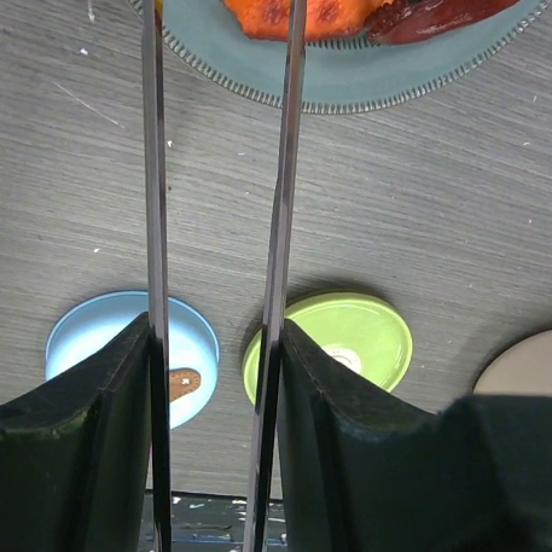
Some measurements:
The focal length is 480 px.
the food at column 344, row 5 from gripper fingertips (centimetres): 14
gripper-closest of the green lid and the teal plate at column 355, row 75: teal plate
